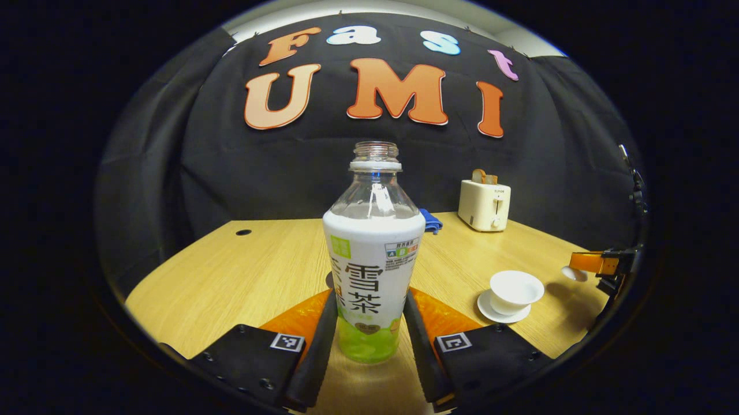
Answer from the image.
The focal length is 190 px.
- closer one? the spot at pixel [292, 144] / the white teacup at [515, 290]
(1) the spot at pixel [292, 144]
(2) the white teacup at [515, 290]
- (2) the white teacup at [515, 290]
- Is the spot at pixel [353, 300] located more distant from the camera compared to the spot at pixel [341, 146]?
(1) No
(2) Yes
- (1) No
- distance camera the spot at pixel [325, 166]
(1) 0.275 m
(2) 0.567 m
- (2) 0.567 m
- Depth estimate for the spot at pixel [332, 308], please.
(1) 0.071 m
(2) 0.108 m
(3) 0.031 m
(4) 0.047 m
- (2) 0.108 m
